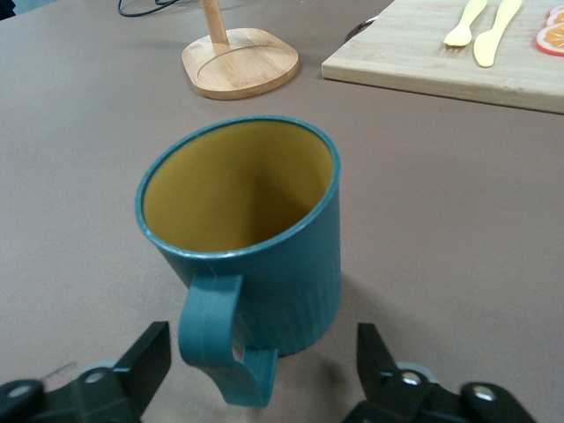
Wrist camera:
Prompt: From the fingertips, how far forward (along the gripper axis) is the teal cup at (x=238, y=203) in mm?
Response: 30 millimetres.

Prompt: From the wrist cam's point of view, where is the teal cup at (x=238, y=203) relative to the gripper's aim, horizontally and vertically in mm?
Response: 15 millimetres left, then 66 millimetres up.

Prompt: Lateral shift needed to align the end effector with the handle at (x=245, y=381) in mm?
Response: 4 millimetres left.

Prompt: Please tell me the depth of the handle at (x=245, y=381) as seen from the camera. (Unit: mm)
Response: 125 millimetres.

